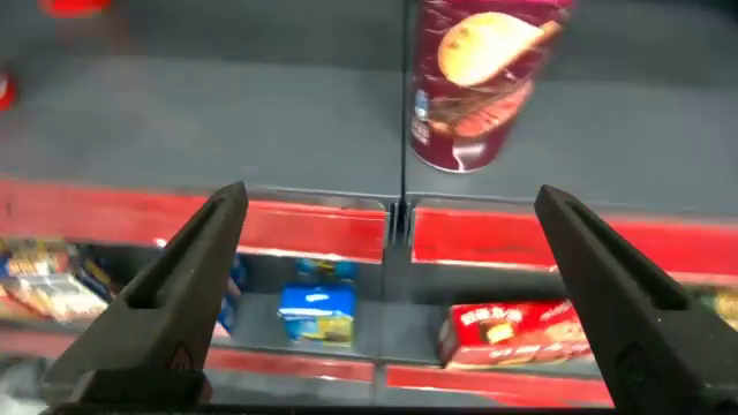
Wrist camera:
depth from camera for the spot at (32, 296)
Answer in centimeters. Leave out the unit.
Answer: 53.8
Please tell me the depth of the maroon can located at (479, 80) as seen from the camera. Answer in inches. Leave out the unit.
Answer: 8.1
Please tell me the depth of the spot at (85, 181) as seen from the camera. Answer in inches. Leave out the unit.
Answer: 10.1
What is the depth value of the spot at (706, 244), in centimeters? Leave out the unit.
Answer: 23.8
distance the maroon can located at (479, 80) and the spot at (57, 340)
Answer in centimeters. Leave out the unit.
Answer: 74.3
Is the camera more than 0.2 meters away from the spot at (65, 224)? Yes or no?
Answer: Yes.
